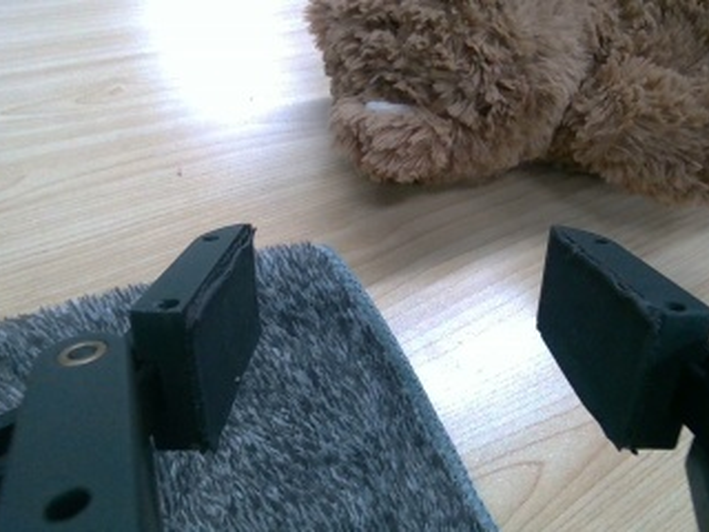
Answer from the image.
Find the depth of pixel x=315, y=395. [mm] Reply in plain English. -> Pixel x=315, y=395 sits 171 millimetres from the camera.
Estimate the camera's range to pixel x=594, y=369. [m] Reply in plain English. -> The distance between the lens and pixel x=594, y=369 is 0.086 metres.
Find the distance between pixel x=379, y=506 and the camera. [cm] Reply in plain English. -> From where the picture was taken, pixel x=379, y=506 is about 15.6 centimetres away.
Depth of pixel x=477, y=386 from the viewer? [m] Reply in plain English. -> Measured from the camera, pixel x=477, y=386 is 0.197 metres away.
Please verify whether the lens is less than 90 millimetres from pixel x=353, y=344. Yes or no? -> No.
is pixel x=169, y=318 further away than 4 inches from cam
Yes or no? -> No.
